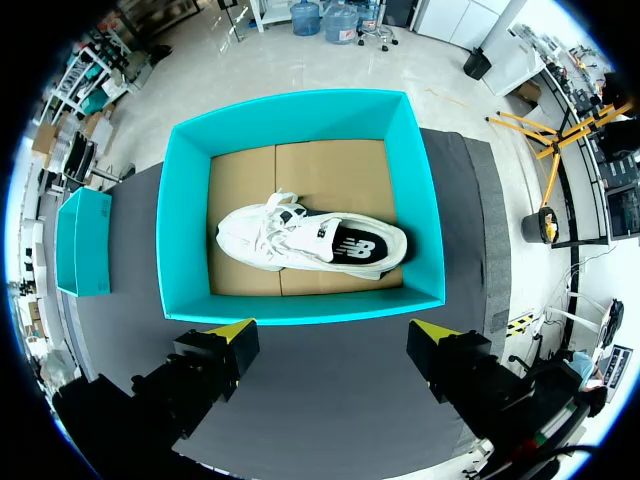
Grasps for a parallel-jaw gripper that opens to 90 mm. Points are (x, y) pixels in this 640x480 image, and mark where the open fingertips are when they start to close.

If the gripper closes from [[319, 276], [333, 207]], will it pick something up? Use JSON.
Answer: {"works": true}

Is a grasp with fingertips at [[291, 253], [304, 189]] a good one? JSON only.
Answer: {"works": false, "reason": "finger_hits_object"}

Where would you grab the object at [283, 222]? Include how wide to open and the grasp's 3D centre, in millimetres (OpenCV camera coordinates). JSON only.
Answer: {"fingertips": [[314, 208], [314, 277]], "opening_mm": 88, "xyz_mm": [-25, -4, 263]}

